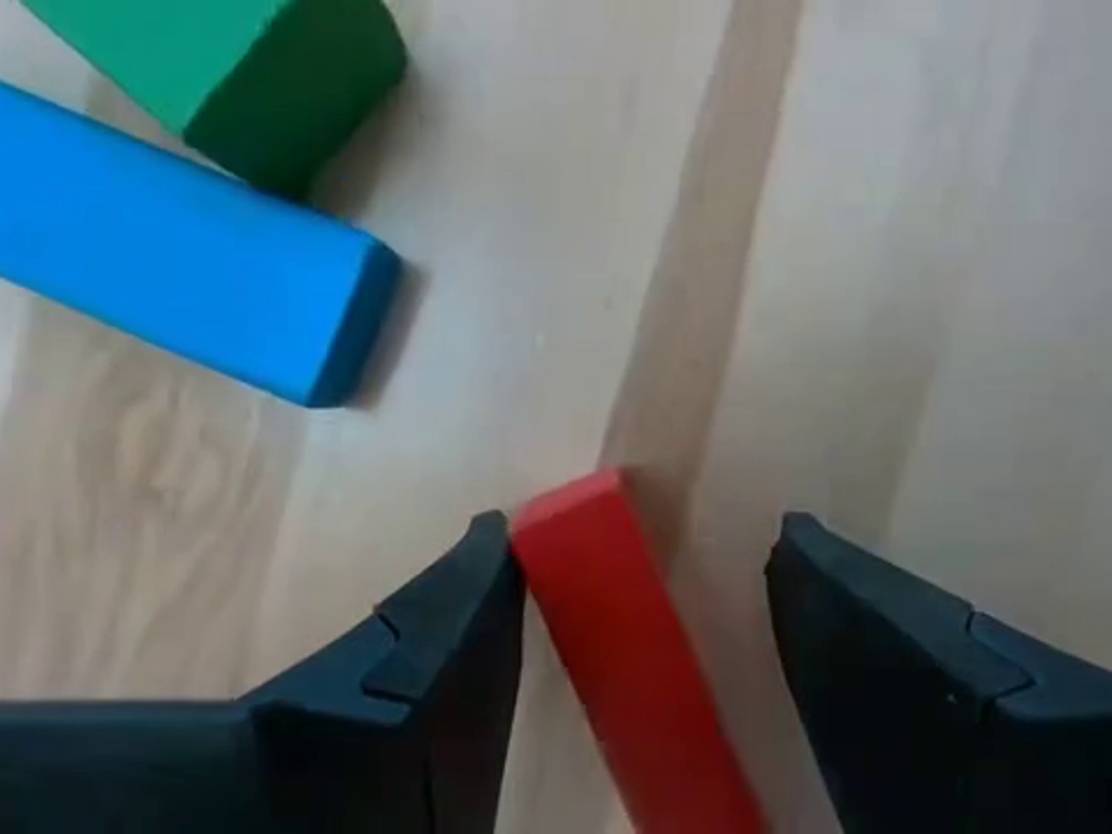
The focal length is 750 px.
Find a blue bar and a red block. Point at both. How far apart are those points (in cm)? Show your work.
Blue bar: at (107, 211), depth ≈ 9.6 cm
Red block: at (626, 649), depth ≈ 9.3 cm
Offset across the image ≈ 8.7 cm
Depth offset = 9.6 - 9.3 = 0.3 cm
Distance = √(offset across the image² + depth offset²) = √(8.7² + 0.3²) = 8.7 cm
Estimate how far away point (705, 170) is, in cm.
11.0
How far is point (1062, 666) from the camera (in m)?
0.063
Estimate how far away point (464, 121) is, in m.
0.111
